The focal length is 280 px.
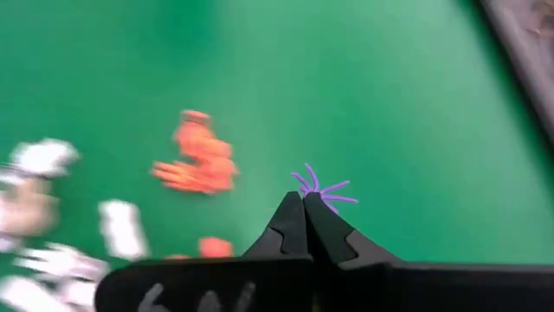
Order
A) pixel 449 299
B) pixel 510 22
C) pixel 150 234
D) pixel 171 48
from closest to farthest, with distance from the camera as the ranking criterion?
pixel 449 299 → pixel 150 234 → pixel 171 48 → pixel 510 22

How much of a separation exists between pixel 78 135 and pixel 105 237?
0.078 metres

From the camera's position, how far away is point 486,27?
1.311ft

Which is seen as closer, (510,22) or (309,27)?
(309,27)

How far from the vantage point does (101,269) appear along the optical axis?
6.73 inches

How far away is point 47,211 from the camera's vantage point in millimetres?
174

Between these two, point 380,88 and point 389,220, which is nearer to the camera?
point 389,220

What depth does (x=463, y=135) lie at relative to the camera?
1.064 feet

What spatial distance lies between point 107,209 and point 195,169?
63 mm

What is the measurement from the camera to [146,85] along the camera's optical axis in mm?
231

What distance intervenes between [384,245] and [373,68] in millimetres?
197

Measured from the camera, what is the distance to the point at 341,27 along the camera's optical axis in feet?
1.086

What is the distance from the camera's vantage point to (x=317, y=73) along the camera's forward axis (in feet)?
0.966

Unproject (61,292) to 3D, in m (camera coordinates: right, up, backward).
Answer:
(-0.126, -0.078, -0.160)

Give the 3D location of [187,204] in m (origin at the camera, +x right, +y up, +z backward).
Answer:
(-0.068, -0.035, -0.206)

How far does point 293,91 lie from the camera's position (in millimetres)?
276

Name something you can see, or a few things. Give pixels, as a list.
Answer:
- purple spider (317, 189)

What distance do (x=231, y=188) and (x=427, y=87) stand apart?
267mm
